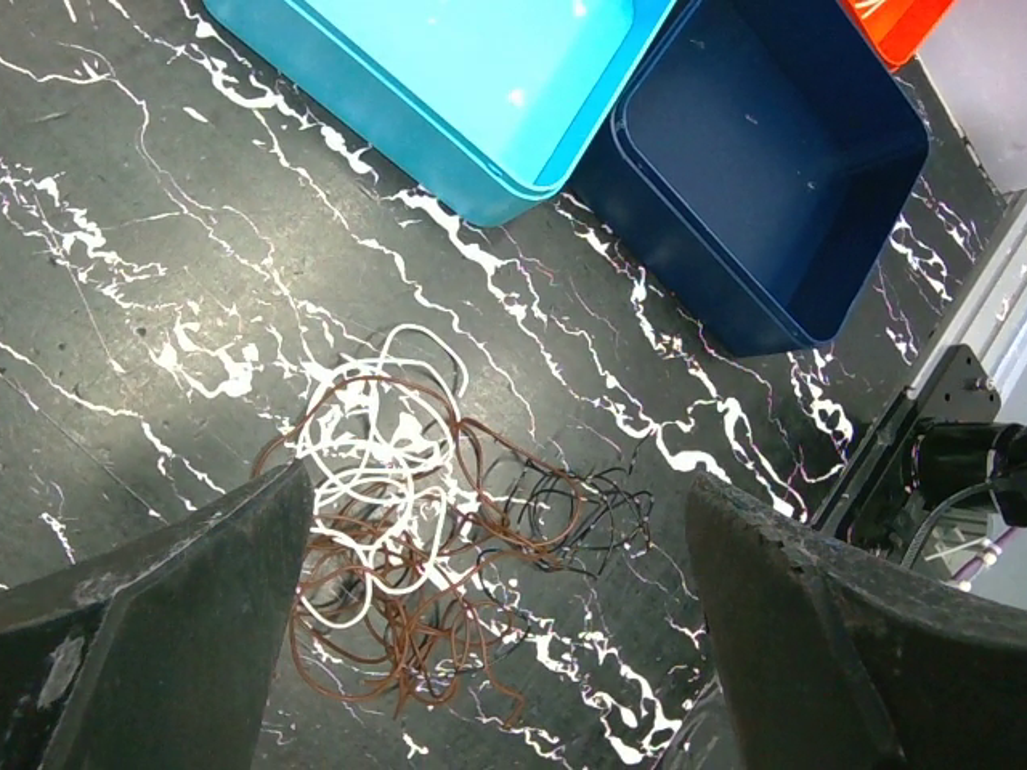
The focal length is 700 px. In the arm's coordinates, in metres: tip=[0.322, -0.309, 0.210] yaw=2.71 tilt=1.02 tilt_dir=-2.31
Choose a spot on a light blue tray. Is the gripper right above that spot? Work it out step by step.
Light blue tray: pixel (474, 84)
Where the gripper would land: (309, 454)
Offset right in the picture ~ 0.078 m
Offset up in the picture ~ 0.192 m
Picture right, in the arm's axes = (cos(yaw), sin(yaw)) = (cos(2.71), sin(2.71)) = (-0.908, 0.418)
Picture up, in the arm's axes = (-sin(yaw), cos(yaw)) = (-0.418, -0.908)
Move = offset right * picture right + offset up * picture up = 0.078 * (-0.908, 0.418) + 0.192 * (-0.418, -0.908) = (-0.151, -0.142) m
New position = tip + move = (0.322, -0.309) + (-0.151, -0.142) = (0.171, -0.451) m
Distance to move = sqrt((-0.151)**2 + (-0.142)**2) = 0.207 m
Lined up (within 0.02 m)? 0.207 >= 0.02, so no
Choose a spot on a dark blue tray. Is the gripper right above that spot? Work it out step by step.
Dark blue tray: pixel (748, 172)
Where the gripper would land: (309, 454)
Offset right in the picture ~ 0.270 m
Offset up in the picture ~ 0.179 m
Picture right, in the arm's axes = (cos(yaw), sin(yaw)) = (cos(2.71), sin(2.71)) = (-0.908, 0.418)
Picture up, in the arm's axes = (-sin(yaw), cos(yaw)) = (-0.418, -0.908)
Move = offset right * picture right + offset up * picture up = 0.270 * (-0.908, 0.418) + 0.179 * (-0.418, -0.908) = (-0.320, -0.050) m
New position = tip + move = (0.322, -0.309) + (-0.320, -0.050) = (0.002, -0.359) m
Distance to move = sqrt((-0.320)**2 + (-0.050)**2) = 0.324 m
Lined up (within 0.02 m)? 0.324 >= 0.02, so no
